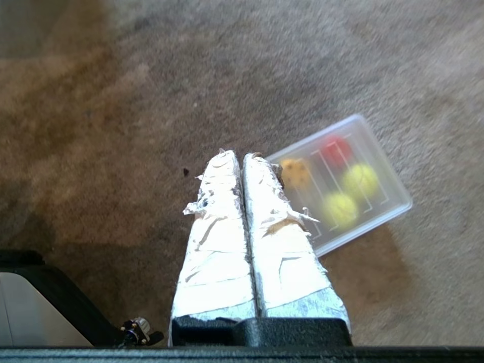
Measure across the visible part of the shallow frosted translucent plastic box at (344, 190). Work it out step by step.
Physical span: about 18.2 cm
Opposite edges: (315, 133), (366, 231)
Span in the image = sqrt((366 - 315)^2 + (231 - 133)^2) = 110 px
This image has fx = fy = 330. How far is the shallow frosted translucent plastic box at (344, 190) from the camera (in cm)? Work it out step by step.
Distance = focal length * physical span / span in the image = 330 * 18.2 / 110 = 54.6 cm
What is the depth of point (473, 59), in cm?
66.0
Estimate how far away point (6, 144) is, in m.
0.629
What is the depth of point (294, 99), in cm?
64.2
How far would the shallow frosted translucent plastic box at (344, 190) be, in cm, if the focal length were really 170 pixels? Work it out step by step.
Distance = focal length * physical span / span in the image = 170 * 18.2 / 110 = 28.1 cm
